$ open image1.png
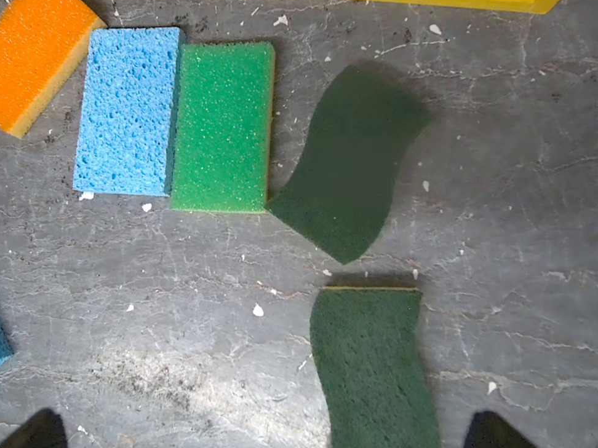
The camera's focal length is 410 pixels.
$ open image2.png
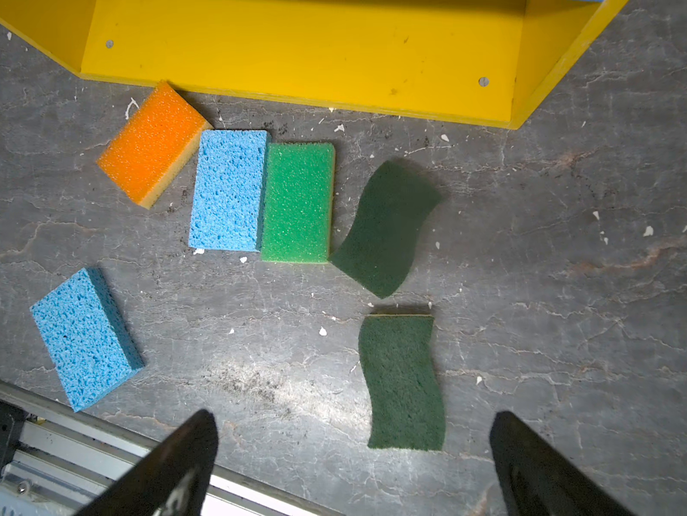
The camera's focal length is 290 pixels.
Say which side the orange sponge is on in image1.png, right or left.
left
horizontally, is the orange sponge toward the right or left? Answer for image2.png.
left
